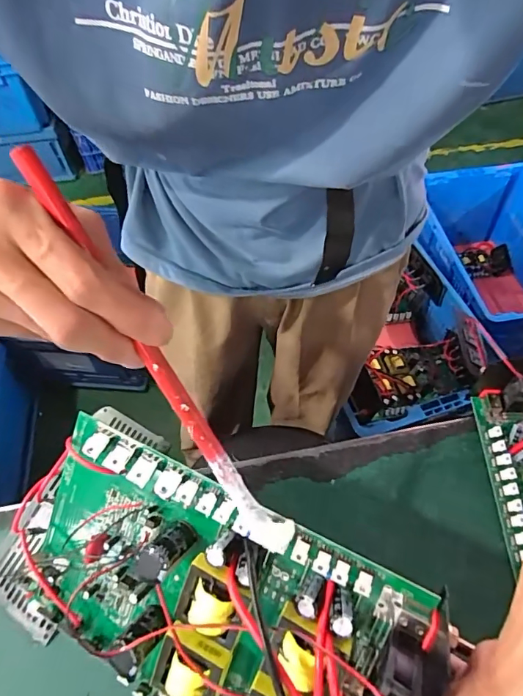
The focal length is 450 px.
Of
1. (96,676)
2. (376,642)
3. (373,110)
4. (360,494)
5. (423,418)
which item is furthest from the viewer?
(423,418)

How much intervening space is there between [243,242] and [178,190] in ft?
0.25

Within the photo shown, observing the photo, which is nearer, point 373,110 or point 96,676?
point 373,110

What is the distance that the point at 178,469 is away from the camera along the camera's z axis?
332 mm

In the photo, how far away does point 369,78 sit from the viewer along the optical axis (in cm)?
25.1

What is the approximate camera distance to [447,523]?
0.43 metres

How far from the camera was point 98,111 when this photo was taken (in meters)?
0.28

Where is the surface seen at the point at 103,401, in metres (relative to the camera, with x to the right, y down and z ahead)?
(-0.470, 0.160, 1.357)

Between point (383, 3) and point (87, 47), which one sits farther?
point (87, 47)

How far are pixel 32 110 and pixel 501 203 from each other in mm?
1725

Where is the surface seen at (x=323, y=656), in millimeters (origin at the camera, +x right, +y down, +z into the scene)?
(37, 181, 266)

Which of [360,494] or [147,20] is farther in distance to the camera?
[360,494]

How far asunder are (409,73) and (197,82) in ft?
0.38

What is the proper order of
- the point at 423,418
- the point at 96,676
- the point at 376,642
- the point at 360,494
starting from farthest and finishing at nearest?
1. the point at 423,418
2. the point at 360,494
3. the point at 96,676
4. the point at 376,642

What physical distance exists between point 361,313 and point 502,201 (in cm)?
129.4

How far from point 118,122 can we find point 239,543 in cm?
28.7

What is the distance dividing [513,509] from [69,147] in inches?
80.77

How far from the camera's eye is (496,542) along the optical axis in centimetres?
40.8

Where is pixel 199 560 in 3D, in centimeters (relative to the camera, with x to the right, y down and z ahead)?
(-4.1, 14.2, 30.4)

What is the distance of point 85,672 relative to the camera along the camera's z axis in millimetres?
369

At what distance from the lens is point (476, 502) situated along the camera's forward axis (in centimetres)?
43.7

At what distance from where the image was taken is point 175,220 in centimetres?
45.0

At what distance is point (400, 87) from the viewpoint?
0.818 ft
